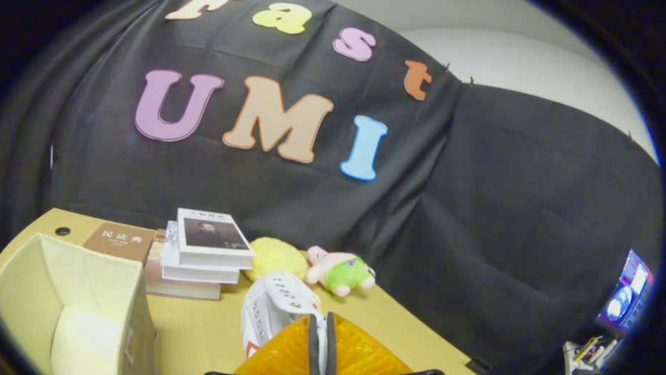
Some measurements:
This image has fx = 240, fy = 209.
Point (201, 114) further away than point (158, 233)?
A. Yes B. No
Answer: A.
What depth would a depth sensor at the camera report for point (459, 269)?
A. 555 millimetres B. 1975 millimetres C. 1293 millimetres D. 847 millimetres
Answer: D.
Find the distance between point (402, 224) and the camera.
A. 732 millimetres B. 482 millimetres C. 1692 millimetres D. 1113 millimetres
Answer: D.
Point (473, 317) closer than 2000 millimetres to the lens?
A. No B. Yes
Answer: B.
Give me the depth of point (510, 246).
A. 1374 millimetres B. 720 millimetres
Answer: B.
